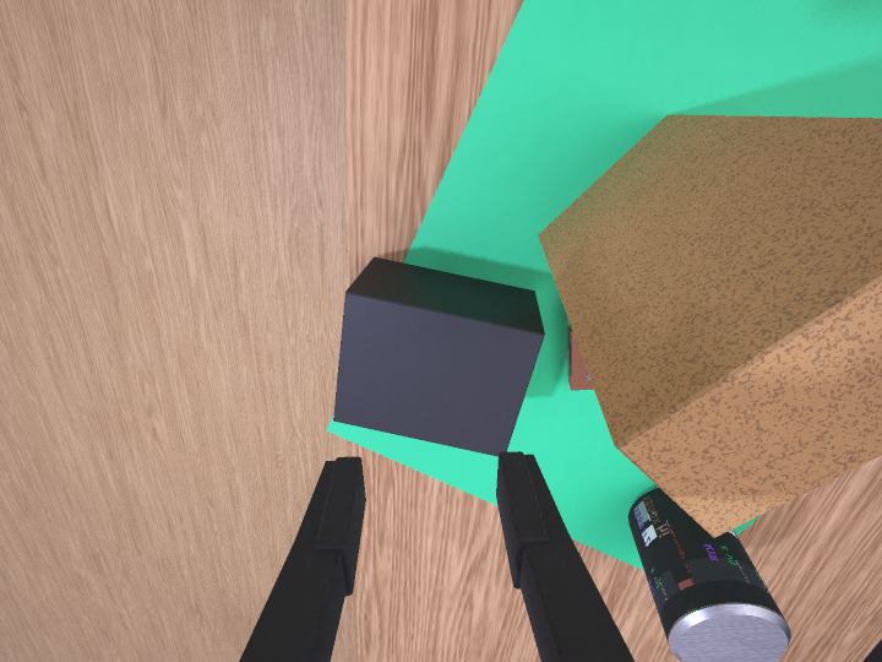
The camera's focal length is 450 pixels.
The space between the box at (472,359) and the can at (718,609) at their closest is 14.9 cm.
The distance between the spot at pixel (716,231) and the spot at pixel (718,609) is 26.5 cm.
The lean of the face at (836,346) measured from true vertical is 90°.
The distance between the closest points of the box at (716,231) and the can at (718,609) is 19.9 cm.
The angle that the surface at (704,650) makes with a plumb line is 90°.
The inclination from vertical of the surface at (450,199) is 90°.
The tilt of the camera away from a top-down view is 27°.
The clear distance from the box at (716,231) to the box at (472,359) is 2.8 cm.
